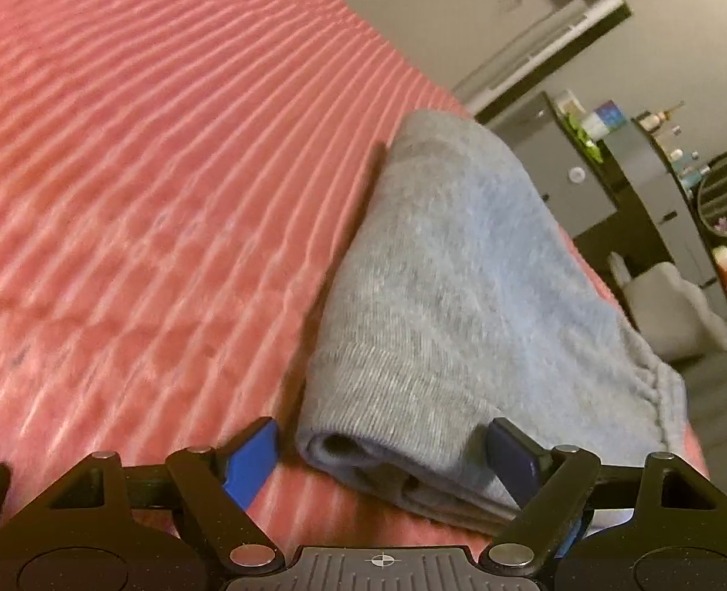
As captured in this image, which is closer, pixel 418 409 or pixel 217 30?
pixel 418 409

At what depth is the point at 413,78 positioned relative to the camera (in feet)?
1.39

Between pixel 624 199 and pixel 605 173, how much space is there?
0.12m

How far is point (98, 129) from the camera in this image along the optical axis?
0.15m

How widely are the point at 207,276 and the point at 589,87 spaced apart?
5.685ft

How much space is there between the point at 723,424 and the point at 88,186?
1856mm

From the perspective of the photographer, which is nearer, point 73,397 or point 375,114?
point 73,397

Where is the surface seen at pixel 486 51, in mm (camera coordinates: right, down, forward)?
(477, -976, 1507)

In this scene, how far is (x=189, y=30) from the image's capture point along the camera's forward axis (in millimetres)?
211

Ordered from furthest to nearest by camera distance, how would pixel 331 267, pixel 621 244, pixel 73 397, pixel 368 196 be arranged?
1. pixel 621 244
2. pixel 368 196
3. pixel 331 267
4. pixel 73 397

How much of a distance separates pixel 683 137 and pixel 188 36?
188.6 cm

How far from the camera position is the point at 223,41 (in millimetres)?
229

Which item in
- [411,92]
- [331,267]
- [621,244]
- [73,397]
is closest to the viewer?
[73,397]

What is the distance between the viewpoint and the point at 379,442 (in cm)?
11.5

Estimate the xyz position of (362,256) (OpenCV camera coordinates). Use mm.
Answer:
(0, -16, 177)

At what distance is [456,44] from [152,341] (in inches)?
69.58

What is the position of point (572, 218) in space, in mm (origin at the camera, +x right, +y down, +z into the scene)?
(726, -277, 1398)

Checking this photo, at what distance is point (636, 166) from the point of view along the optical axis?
4.158ft

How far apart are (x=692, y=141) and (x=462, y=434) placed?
193.0 centimetres

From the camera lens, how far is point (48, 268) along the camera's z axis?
4.59 inches

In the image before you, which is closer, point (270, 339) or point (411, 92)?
point (270, 339)

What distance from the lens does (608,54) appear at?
50.73 inches

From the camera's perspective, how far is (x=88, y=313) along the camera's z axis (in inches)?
4.79
